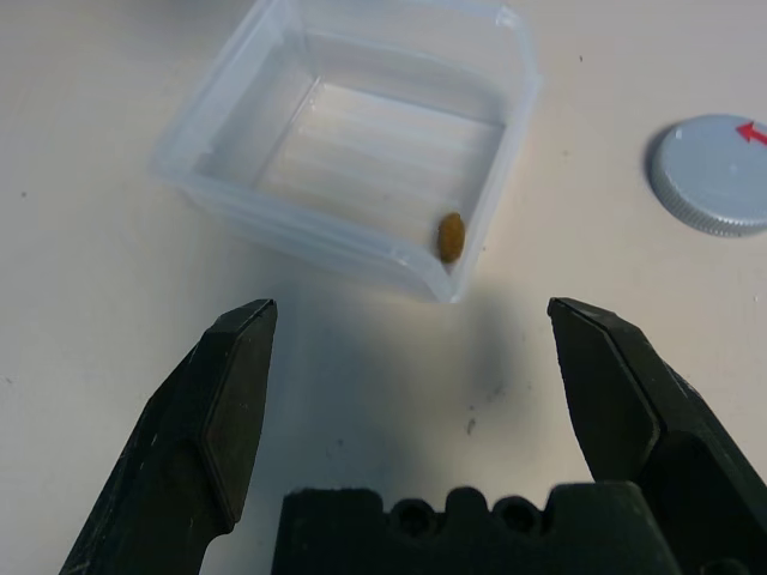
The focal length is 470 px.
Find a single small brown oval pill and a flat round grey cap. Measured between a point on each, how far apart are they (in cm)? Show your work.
Single small brown oval pill: at (452, 238), depth ≈ 14.4 cm
Flat round grey cap: at (717, 177), depth ≈ 14.2 cm
Difference across the image ≈ 8.2 cm
Depth difference = 14.4 - 14.2 = 0.2 cm
Straight-line distance = sqrt(difference across the image^2 + depth difference^2) = sqrt(8.2^2 + 0.2^2) = 8.2 cm
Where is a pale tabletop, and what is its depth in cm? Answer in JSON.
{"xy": [396, 382], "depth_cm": 13.3}
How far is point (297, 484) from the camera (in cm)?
12.5
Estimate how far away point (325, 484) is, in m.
0.124
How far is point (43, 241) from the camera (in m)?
0.172
